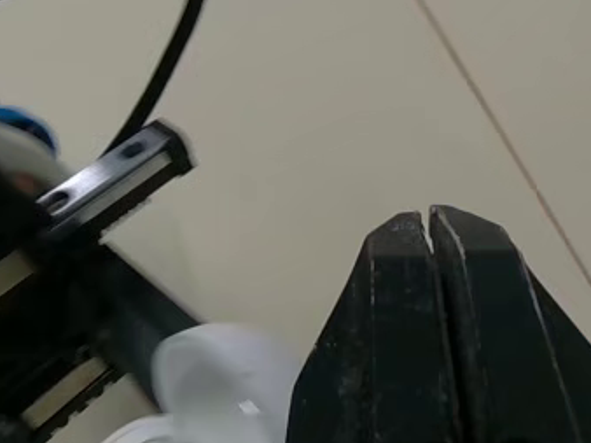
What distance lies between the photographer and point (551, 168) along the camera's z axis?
34.3 centimetres

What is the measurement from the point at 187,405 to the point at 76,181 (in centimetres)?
6.9

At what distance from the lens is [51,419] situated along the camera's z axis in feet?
0.528

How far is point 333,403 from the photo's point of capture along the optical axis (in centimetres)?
6.5

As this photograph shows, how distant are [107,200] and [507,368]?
0.392 ft

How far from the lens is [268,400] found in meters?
0.106

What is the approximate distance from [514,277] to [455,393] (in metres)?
0.015

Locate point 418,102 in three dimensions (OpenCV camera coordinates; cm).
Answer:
(7.2, -6.9, 39.1)

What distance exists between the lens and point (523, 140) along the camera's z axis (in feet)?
1.177

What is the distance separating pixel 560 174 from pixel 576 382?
0.986 feet

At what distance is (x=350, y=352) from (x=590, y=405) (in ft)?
0.075

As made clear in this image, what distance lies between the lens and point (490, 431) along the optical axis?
0.198 feet

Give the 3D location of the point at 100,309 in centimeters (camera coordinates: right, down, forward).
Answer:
(-4.2, 1.9, 15.7)

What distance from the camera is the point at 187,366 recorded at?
11.5cm

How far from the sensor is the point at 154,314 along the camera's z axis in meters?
0.147

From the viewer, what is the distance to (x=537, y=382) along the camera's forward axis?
0.063 meters

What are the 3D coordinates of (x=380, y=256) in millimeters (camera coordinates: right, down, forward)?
(10, 4, 77)
